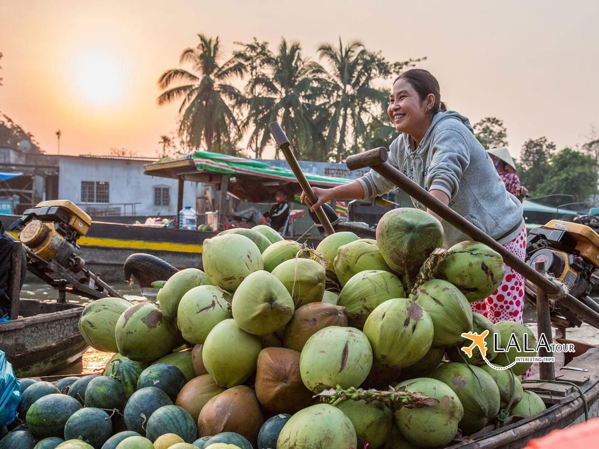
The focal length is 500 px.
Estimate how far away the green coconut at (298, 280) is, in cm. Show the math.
Edges: (271, 273), (326, 273)
True size ≈ 18.6 cm
Apparent size = 326 − 271 = 55 px
Depth = focal length × true size / apparent size = 500 × 18.6 / 55 = 169.1 cm
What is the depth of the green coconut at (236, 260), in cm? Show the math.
Edges: (202, 262), (263, 262)
True size ≈ 21.8 cm
Apparent size = 263 − 202 = 61 px
Depth = focal length × true size / apparent size = 500 × 21.8 / 61 = 178.7 cm
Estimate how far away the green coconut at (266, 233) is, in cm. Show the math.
Edges: (252, 228), (284, 239)
True size ≈ 15.5 cm
Apparent size = √((284 − 252)² + (239 − 228)²) = 34 px
Depth = focal length × true size / apparent size = 500 × 15.5 / 34 = 227.9 cm
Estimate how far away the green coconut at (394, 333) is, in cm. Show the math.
Edges: (362, 331), (434, 331)
True size ≈ 21.3 cm
Apparent size = 434 − 362 = 72 px
Depth = focal length × true size / apparent size = 500 × 21.3 / 72 = 147.9 cm
